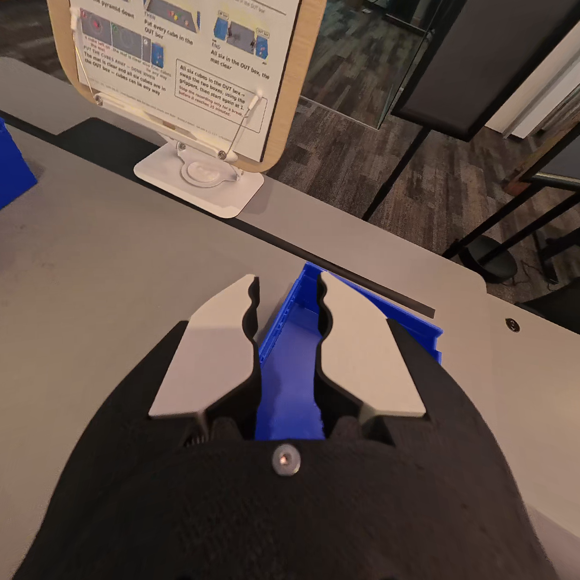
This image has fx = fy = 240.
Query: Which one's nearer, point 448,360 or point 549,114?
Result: Point 448,360 is in front.
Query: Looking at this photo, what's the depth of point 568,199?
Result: Roughly 1.26 meters.
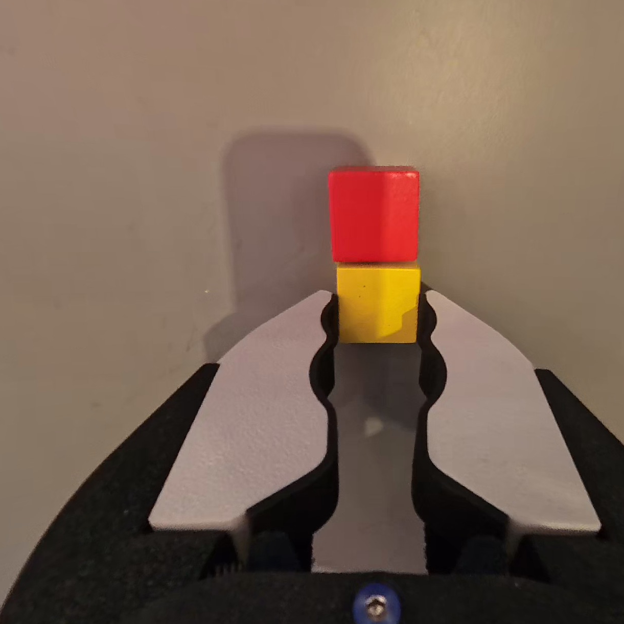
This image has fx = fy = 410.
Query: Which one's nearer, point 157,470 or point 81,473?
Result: Point 157,470 is in front.
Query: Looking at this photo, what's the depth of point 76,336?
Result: Roughly 0.18 meters.
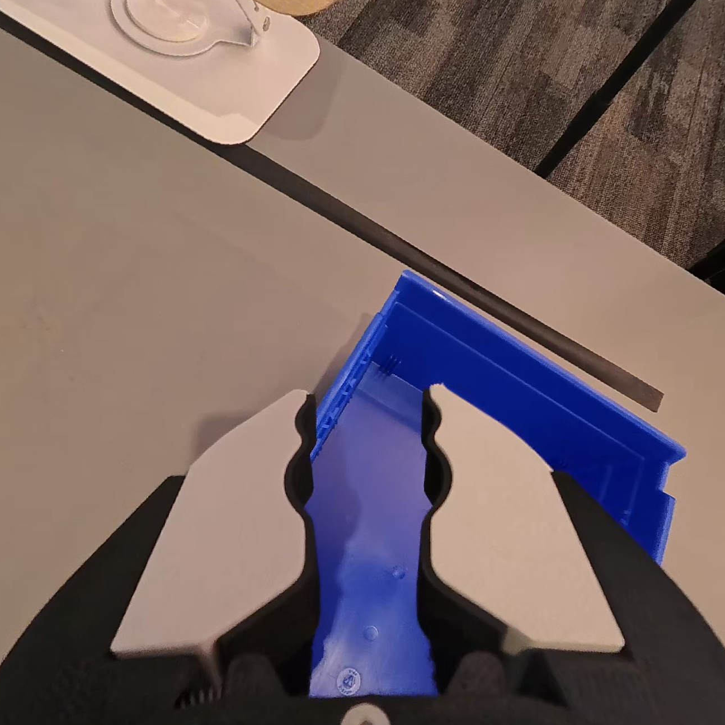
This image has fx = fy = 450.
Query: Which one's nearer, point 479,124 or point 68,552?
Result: Point 68,552 is in front.
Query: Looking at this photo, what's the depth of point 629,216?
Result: Roughly 1.60 meters.
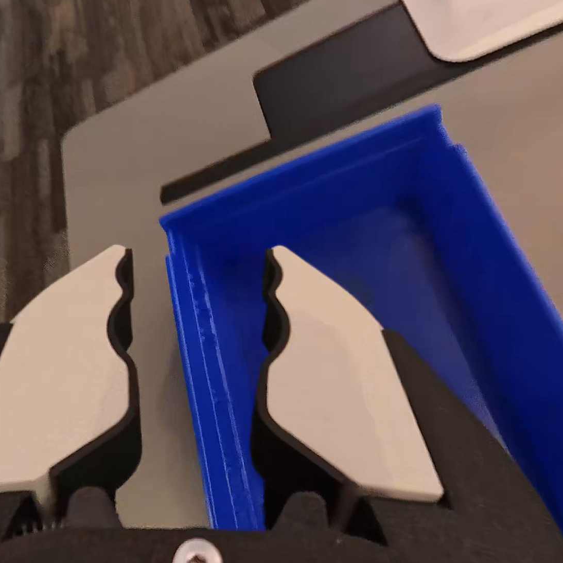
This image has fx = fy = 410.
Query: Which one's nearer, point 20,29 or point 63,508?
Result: Point 63,508 is in front.
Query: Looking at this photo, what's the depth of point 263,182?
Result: Roughly 0.31 meters.
